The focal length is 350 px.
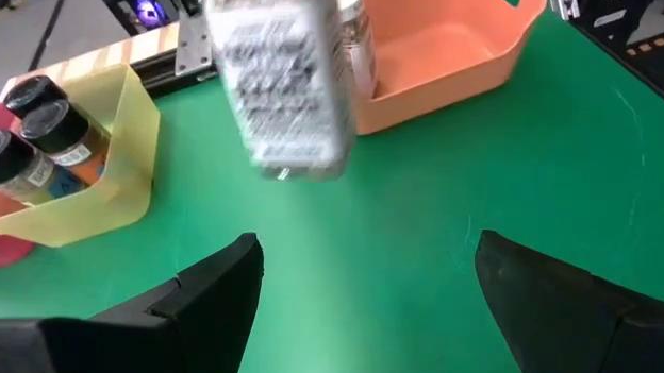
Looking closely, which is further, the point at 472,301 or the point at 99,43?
the point at 99,43

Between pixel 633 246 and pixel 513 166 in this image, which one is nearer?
pixel 633 246

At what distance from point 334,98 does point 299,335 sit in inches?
7.33

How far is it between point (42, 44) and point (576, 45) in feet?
11.15

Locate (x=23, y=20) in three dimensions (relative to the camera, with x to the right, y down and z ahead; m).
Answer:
(-2.561, -1.380, 2.902)

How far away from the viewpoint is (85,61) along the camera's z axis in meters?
0.55

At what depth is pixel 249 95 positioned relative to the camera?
0.13m

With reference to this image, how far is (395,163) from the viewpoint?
1.024 feet

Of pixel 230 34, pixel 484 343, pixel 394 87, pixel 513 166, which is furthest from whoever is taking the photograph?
pixel 394 87

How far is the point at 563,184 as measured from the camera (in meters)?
0.27

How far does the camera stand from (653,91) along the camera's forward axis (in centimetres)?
29.3

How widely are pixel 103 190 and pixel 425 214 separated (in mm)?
271

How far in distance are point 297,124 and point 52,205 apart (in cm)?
27.0

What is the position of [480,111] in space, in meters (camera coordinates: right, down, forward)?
(0.140, -0.071, 0.323)

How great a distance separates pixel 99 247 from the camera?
0.33 metres

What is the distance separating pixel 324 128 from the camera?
13.4 centimetres

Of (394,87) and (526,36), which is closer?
(526,36)

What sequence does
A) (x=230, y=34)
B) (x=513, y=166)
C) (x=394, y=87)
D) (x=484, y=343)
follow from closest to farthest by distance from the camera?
(x=230, y=34) < (x=484, y=343) < (x=513, y=166) < (x=394, y=87)

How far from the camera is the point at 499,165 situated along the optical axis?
28.7 cm

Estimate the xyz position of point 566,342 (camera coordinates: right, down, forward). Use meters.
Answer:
(0.048, 0.032, 0.068)

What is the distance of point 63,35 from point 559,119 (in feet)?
10.78

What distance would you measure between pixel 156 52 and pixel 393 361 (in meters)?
0.51

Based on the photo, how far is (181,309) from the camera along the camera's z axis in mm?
61
